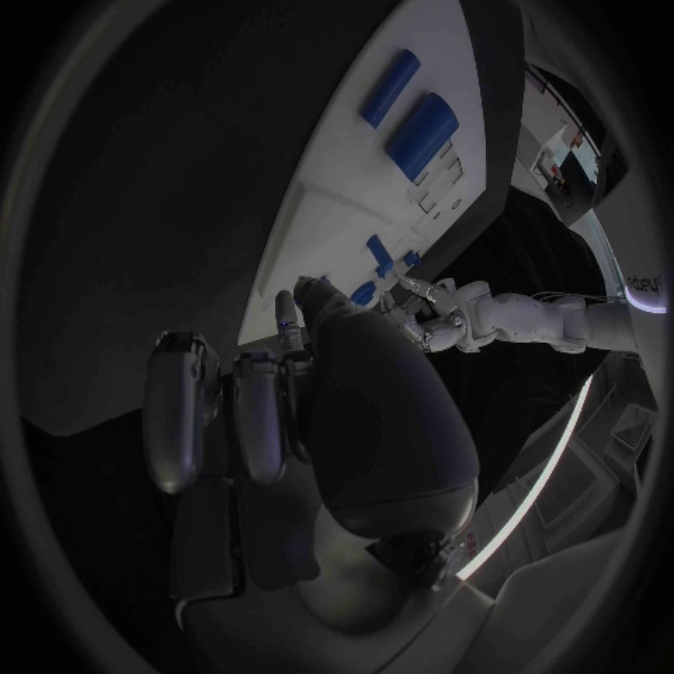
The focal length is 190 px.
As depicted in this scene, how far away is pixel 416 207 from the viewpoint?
0.223m

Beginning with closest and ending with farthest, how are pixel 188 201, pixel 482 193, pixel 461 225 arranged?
1. pixel 188 201
2. pixel 482 193
3. pixel 461 225

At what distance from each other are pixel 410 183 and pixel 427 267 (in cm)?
39.0

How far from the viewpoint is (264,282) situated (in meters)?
0.170

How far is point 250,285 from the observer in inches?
7.31

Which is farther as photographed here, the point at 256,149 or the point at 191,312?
the point at 191,312

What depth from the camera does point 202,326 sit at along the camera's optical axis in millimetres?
182

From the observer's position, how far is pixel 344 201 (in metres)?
0.149

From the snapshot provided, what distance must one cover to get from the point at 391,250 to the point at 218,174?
0.850 feet

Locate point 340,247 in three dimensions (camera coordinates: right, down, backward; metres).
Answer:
(0.008, -0.076, -0.193)

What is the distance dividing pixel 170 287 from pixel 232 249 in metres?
0.060

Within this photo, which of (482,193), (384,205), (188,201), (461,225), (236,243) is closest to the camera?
(188,201)

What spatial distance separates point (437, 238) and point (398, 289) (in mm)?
185

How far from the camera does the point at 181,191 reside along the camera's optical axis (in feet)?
0.260

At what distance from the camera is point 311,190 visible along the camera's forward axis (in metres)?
0.121

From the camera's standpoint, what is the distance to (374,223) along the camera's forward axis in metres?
0.191

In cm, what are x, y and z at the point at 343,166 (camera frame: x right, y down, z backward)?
(0.8, -10.7, -12.5)

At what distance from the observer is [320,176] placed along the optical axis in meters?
0.124

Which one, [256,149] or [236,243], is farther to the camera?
[236,243]

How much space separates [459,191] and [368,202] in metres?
0.193

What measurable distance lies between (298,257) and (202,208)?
0.295ft

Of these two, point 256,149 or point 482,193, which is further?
point 482,193

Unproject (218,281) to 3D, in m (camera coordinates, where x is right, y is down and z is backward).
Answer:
(-0.106, -0.041, -0.153)
